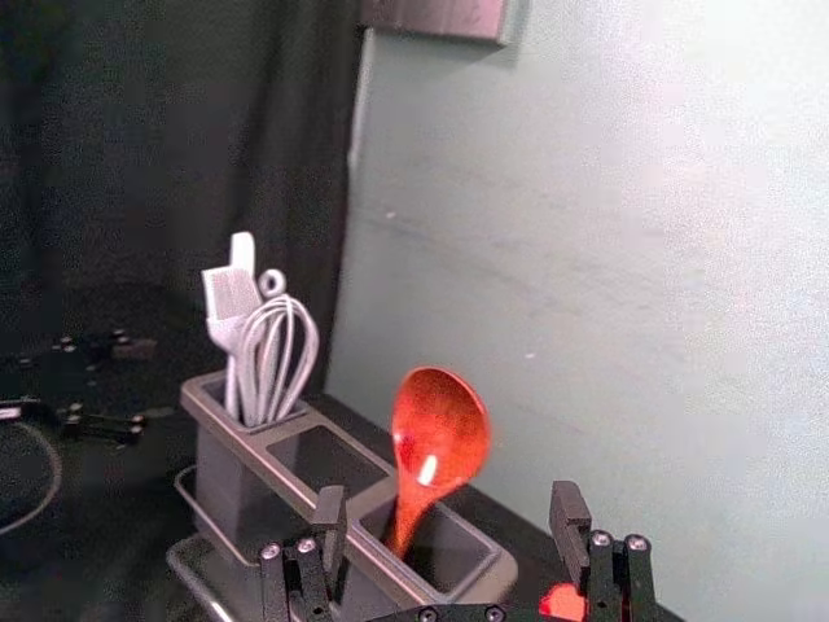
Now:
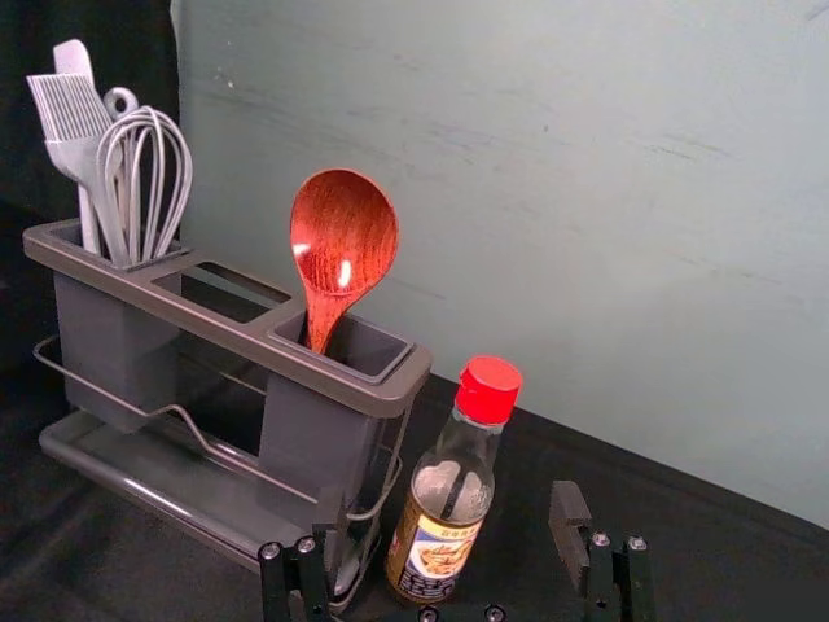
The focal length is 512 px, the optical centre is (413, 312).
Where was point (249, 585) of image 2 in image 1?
out of view
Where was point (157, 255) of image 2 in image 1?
[280, 414]
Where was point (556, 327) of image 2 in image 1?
[709, 488]
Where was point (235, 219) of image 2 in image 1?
[381, 332]
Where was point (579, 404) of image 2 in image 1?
[740, 588]
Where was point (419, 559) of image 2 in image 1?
out of view
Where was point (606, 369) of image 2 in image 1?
[777, 552]
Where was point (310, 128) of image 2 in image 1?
[456, 257]
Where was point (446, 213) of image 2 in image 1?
[585, 348]
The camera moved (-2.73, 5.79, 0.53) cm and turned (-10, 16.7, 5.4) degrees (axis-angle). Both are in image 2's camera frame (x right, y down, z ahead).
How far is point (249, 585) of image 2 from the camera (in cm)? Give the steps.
In image 1: out of view, so can't triangulate
Depth ≈ 30.6 cm
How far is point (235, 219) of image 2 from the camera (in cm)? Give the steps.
In image 1: (381, 332)
Lens distortion: small
Corrected for the turn = (381, 332) rotated by (10, -16.7, -5.4) degrees = (221, 251)
Disparity in y = 251 − 219 = 32 px
Pixels from centre = 251 − 312 = -61 px
Depth = (focal length × move down − pixels from centre × move ahead) ÷ disparity = (512 × 5.79 − (-61) × 0.53) ÷ 32 = (2964.48 − (-32.33)) ÷ 32 = 2996.81 ÷ 32 = 93.7 cm
